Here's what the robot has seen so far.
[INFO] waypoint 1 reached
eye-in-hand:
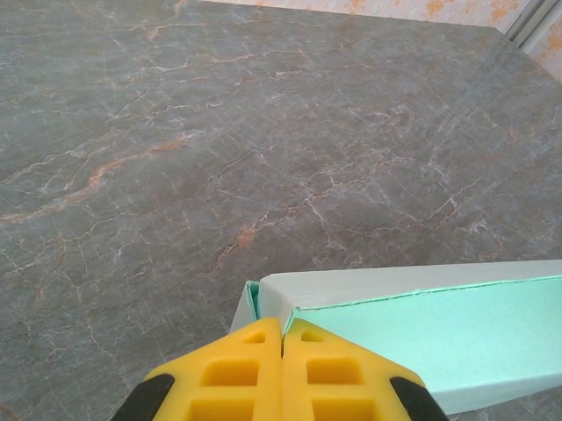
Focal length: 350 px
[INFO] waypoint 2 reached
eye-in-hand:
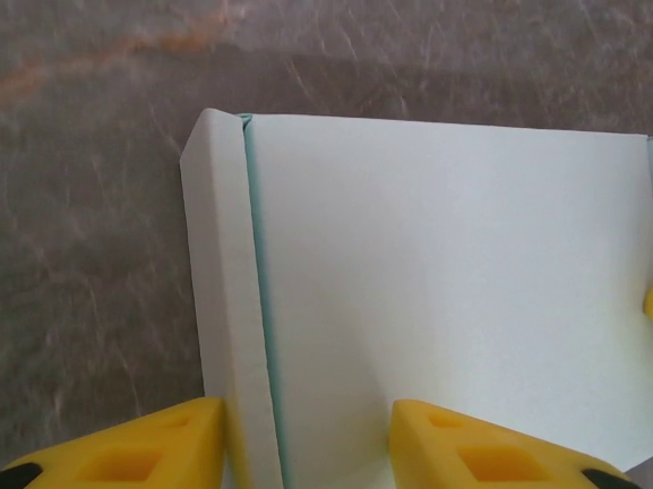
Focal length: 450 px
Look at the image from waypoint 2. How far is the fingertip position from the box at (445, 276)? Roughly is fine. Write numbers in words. five centimetres
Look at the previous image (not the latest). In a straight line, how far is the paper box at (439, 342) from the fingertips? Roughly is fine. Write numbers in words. five centimetres
